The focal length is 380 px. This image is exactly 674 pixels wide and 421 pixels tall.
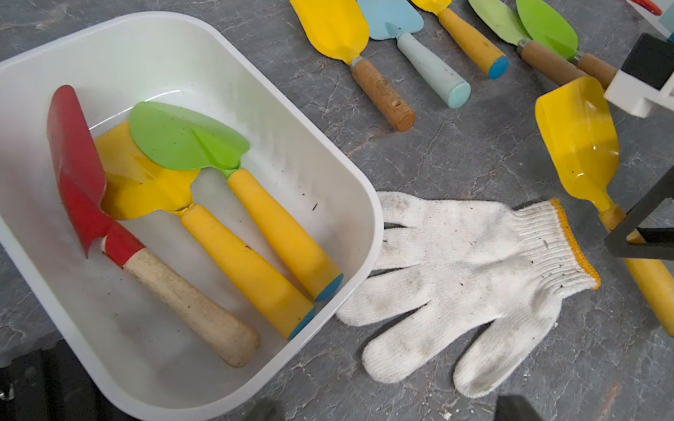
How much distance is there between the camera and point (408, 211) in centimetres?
29.3

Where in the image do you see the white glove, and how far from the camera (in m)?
(470, 278), 0.271 m

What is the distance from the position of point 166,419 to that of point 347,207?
147 mm

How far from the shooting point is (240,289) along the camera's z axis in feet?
0.806

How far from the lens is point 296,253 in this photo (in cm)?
25.4

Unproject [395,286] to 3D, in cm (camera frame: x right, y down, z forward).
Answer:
(4.4, 5.1, 26.8)

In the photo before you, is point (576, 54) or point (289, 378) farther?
point (576, 54)

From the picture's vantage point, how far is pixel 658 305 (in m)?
0.260

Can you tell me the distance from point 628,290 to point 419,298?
185 mm

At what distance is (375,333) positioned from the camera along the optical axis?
25.9 centimetres

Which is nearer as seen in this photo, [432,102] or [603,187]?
[603,187]

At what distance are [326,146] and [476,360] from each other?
0.170 meters

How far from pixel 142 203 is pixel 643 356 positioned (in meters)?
0.376

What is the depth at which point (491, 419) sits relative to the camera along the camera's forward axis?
238 millimetres

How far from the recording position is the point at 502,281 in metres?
0.269

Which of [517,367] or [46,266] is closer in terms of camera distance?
[46,266]

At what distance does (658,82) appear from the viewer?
22.6cm

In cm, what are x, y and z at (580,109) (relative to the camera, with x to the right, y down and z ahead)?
(19.7, -7.7, 28.0)
